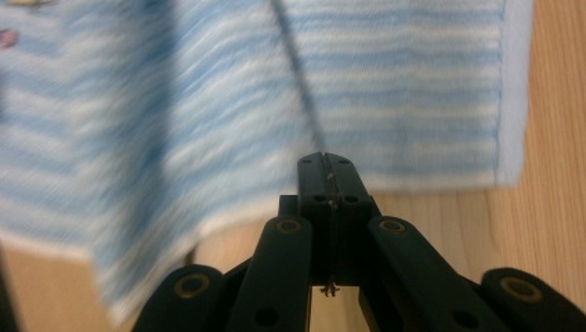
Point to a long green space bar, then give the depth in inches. The camera can't see the long green space bar from here.
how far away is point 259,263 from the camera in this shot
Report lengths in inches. about 2.4 inches
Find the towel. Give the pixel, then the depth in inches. 387,90, 6.1 inches
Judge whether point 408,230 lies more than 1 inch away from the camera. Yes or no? yes
